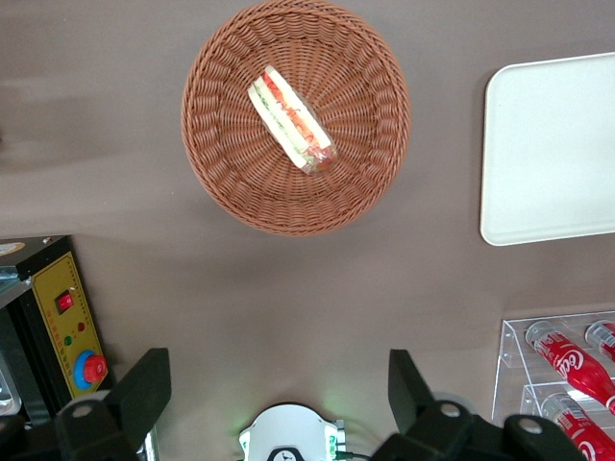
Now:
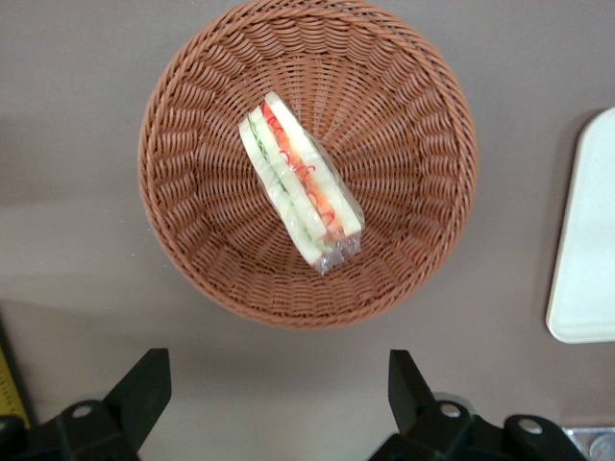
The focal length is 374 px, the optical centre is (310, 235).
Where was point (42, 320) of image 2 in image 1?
[106, 249]
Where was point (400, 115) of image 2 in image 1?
[358, 79]
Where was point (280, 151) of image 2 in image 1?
[276, 102]
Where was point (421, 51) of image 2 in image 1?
[365, 32]
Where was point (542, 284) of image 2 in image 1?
[474, 202]
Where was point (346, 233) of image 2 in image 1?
[321, 147]
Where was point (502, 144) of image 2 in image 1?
[433, 97]
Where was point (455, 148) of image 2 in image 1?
[394, 97]
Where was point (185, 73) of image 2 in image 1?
[212, 54]
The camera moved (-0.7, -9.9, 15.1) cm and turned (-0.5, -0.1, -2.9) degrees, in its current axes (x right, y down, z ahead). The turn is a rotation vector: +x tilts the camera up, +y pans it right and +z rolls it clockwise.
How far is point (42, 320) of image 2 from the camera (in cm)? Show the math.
Match in image 1: (106, 249)
Lens distortion: small
With the camera's turn undone = (106, 249) rotated by (0.5, 0.1, 2.9) degrees = (107, 235)
Disparity in y = 235 - 320 = -85 px
Pixels from centre = 235 - 235 = 0 px
Depth = (focal length × move down - pixels from centre × move ahead) / disparity = (374 × (-9.9) - 0 × 15.1) / (-85) = (-3702.6 - 0) / (-85) = -3702.6 / (-85) = 43.6 cm
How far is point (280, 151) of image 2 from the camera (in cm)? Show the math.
Match in image 1: (276, 102)
Lens distortion: small
With the camera's turn undone = (276, 102) rotated by (0.5, 0.1, 2.9) degrees = (283, 97)
Disparity in y = 97 - 151 = -54 px
Pixels from centre = 97 - 235 = -138 px
Depth = (focal length × move down - pixels from centre × move ahead) / disparity = (374 × (-9.9) - (-138) × 15.1) / (-54) = (-3702.6 - (-2083.8)) / (-54) = -1618.8 / (-54) = 30.0 cm
